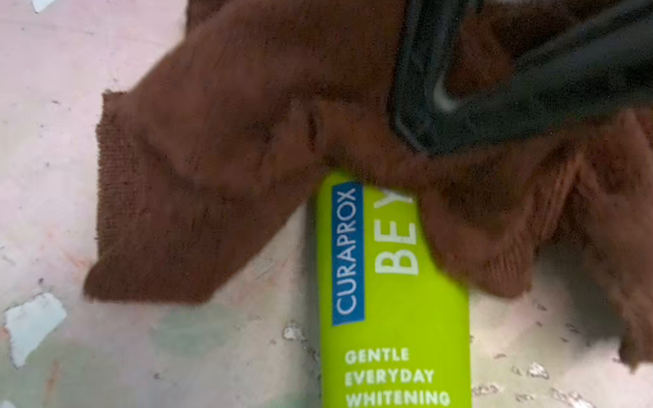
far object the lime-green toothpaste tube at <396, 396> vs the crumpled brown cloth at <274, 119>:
the crumpled brown cloth
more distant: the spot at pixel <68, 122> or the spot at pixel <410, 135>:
the spot at pixel <68, 122>
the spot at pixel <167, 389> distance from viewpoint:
108 mm
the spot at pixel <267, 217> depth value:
108 mm
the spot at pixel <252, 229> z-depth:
109 mm
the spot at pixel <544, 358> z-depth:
99 mm
